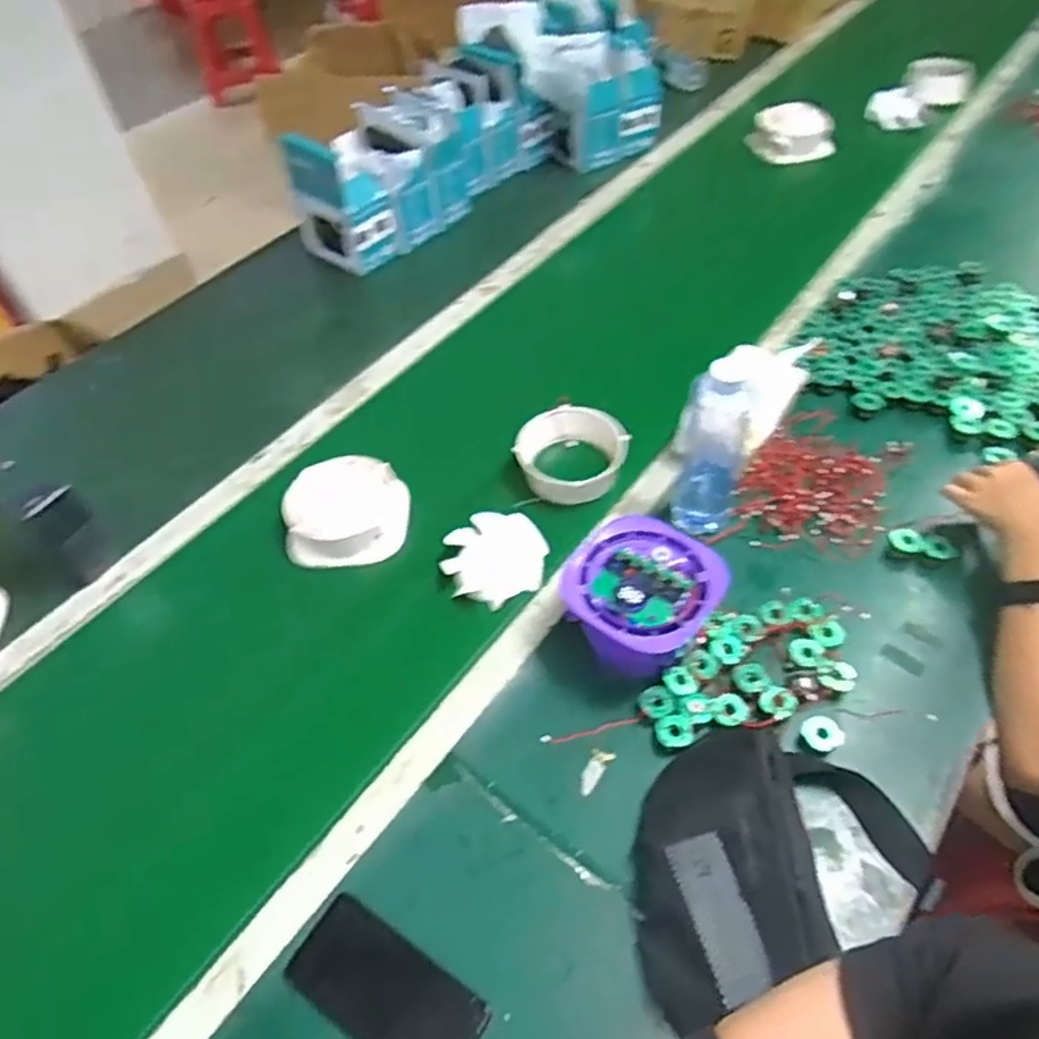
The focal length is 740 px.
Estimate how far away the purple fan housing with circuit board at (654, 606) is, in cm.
74.9
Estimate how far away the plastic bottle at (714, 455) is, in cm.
79.6
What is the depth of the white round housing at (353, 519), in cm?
87.9
